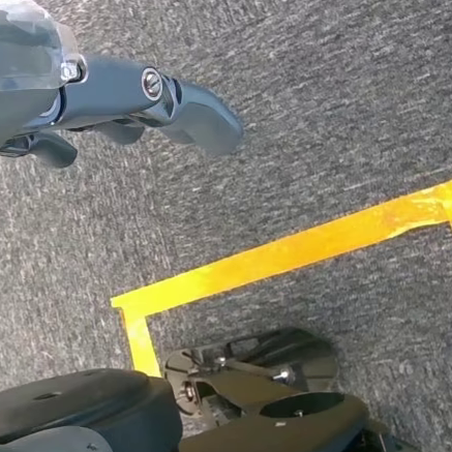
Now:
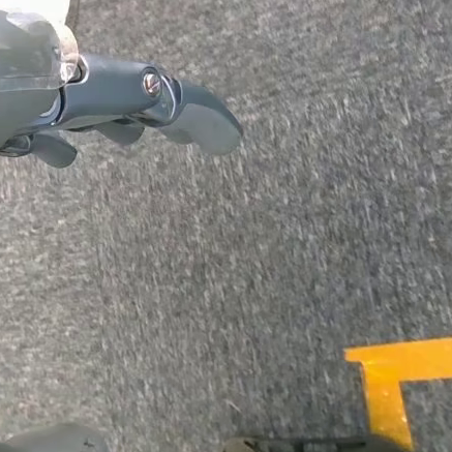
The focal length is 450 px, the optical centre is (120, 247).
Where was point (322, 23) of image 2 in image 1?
out of view
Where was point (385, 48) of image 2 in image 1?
out of view
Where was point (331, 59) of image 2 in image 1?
out of view
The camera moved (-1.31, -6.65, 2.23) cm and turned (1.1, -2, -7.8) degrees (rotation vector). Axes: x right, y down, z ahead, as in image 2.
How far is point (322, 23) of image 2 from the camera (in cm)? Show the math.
Same point in image 1: out of view, so can't triangulate
Depth: about 32.6 cm
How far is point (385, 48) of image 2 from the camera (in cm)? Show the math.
Same point in image 1: out of view, so can't triangulate
Depth: about 30.3 cm
